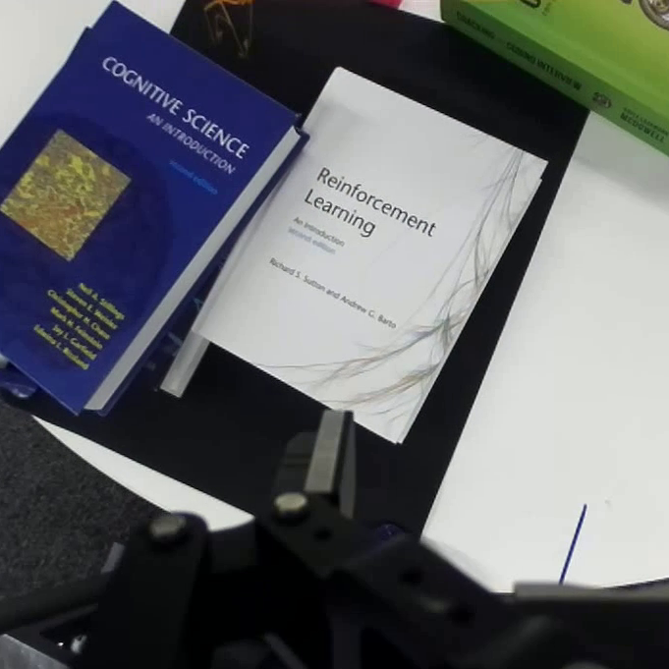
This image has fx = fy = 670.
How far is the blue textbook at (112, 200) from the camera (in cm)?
47.7
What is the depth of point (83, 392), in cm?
46.0
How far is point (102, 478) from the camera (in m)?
1.308
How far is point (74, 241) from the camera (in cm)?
48.1
